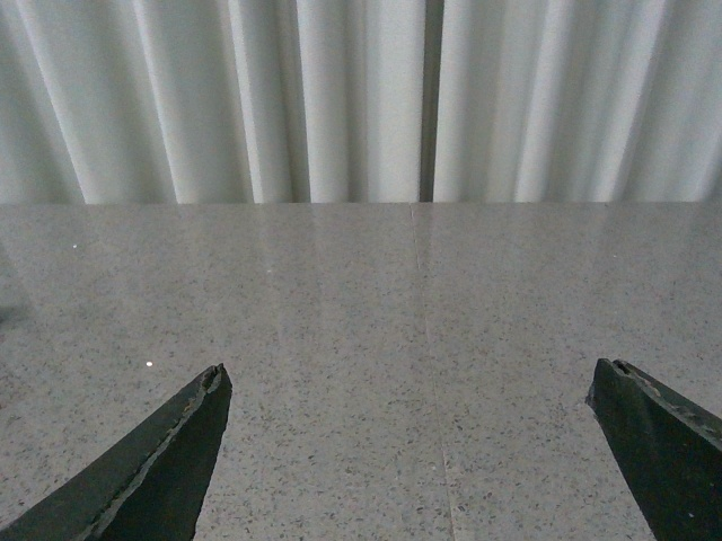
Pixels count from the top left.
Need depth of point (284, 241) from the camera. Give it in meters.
0.530 meters
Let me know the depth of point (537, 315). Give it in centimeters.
39.5 centimeters
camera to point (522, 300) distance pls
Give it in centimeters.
41.7 centimeters
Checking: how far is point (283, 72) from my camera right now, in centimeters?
60.1 centimeters
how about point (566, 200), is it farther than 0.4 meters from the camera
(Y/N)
Y
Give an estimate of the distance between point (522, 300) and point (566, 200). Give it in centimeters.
32.6 centimeters
